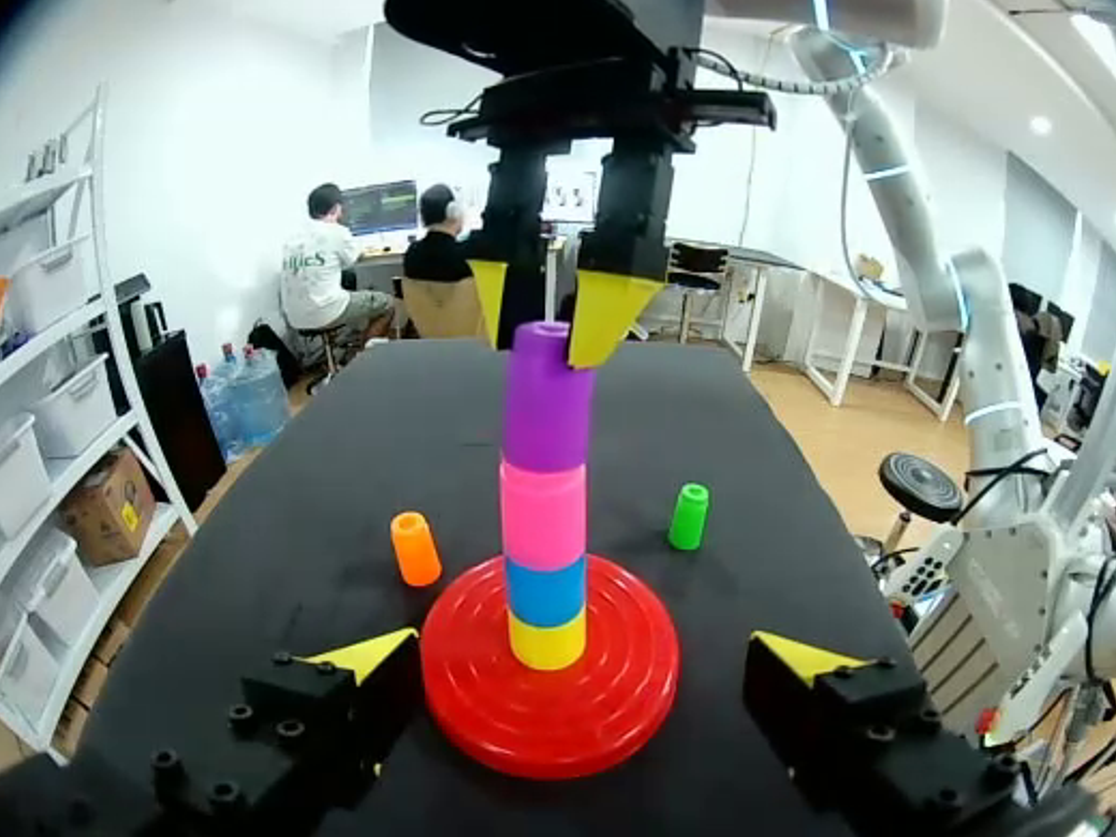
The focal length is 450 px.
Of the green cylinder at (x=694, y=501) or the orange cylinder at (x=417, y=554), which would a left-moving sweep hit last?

the orange cylinder

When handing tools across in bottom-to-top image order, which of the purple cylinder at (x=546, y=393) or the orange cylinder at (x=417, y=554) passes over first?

the orange cylinder

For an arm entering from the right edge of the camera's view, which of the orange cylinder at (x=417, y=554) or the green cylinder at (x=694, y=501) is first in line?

the green cylinder

